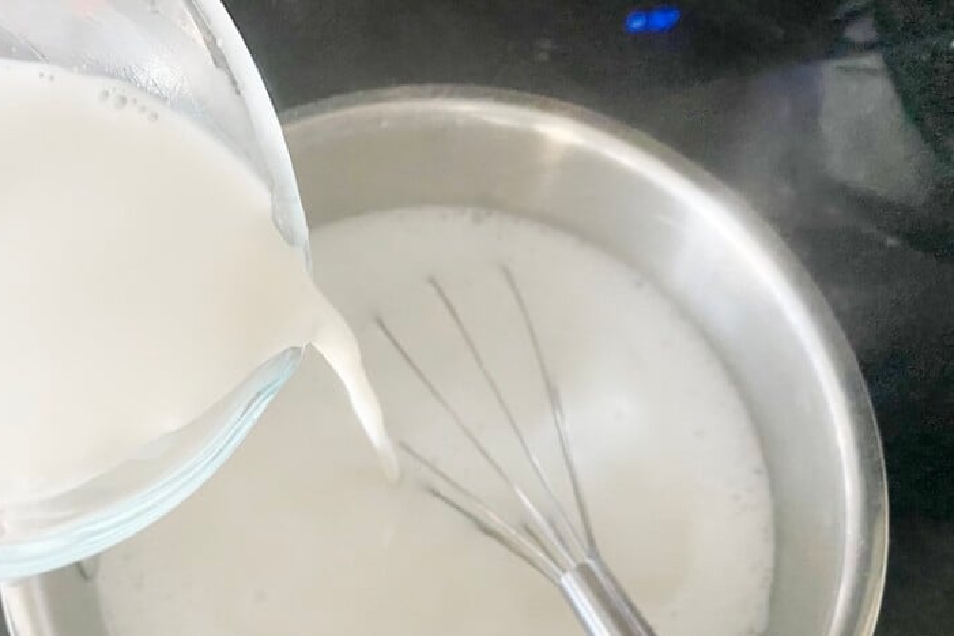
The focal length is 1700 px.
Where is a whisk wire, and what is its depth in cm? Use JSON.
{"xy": [555, 413], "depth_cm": 44.0}
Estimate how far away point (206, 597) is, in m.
0.415
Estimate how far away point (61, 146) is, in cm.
34.9
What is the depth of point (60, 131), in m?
0.350
